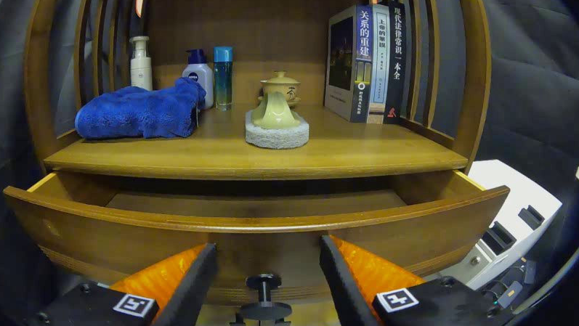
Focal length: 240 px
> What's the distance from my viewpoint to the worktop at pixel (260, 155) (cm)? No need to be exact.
about 23 centimetres
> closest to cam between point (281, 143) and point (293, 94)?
point (281, 143)
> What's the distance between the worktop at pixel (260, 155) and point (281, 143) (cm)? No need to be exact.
about 3 centimetres
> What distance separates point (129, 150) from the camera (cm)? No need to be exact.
about 22 centimetres
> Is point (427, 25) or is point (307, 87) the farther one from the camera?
point (307, 87)
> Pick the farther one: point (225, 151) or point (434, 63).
point (434, 63)
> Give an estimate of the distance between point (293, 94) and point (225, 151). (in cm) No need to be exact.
about 26 centimetres
